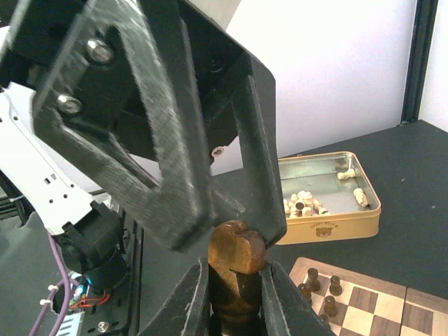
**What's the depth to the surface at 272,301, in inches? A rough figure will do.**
Approximately 3 in.

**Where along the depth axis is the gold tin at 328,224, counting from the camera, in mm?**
Around 473 mm.

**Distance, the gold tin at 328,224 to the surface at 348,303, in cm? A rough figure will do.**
roughly 13 cm

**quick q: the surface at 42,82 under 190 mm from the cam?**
yes

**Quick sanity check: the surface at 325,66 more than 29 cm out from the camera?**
yes

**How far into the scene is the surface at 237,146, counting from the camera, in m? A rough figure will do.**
About 0.77 m.

